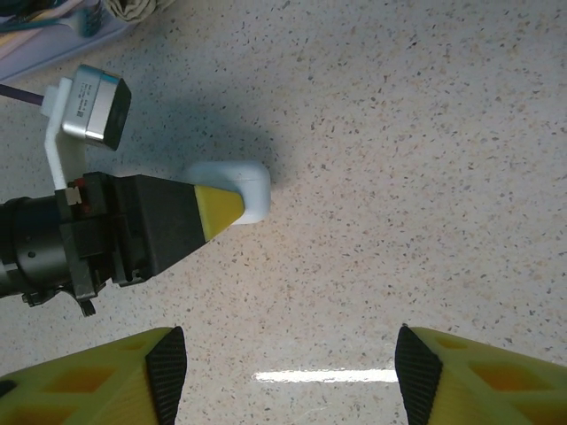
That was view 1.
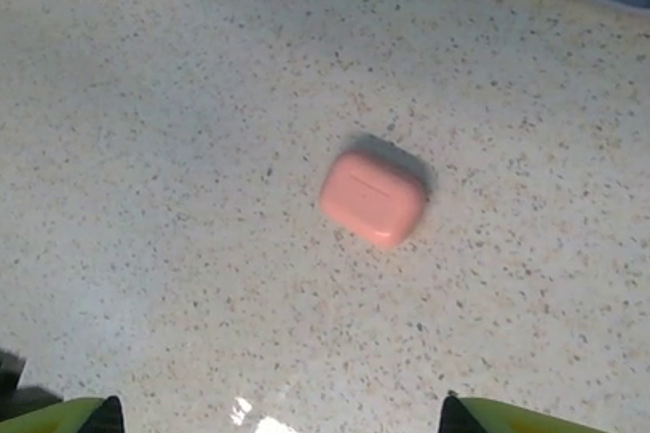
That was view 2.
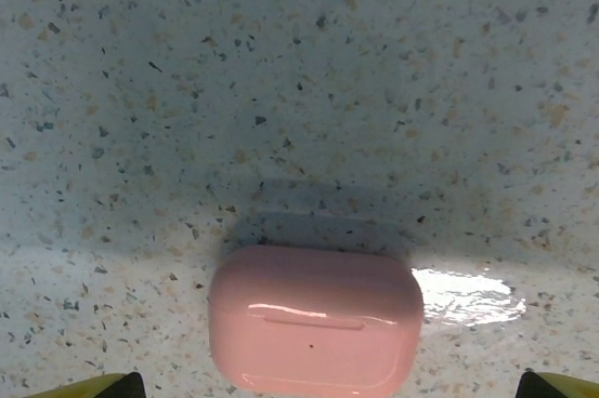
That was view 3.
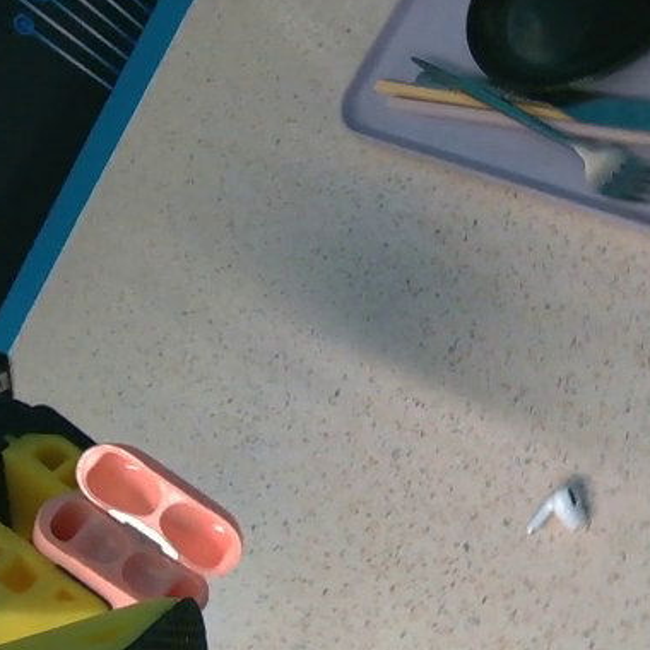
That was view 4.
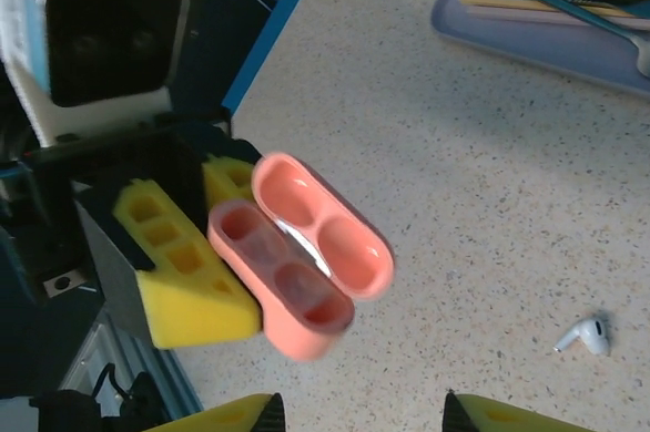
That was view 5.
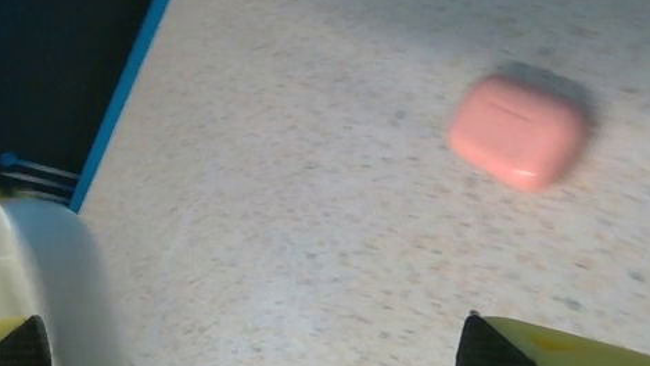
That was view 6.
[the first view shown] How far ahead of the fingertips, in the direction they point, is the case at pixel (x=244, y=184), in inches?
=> 6.0 inches
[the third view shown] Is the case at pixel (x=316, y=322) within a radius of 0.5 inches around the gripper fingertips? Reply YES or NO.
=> NO
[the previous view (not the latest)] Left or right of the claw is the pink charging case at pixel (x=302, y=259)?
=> Left
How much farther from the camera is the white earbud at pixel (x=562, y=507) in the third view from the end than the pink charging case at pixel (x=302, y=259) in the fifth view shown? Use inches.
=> 7.6 inches
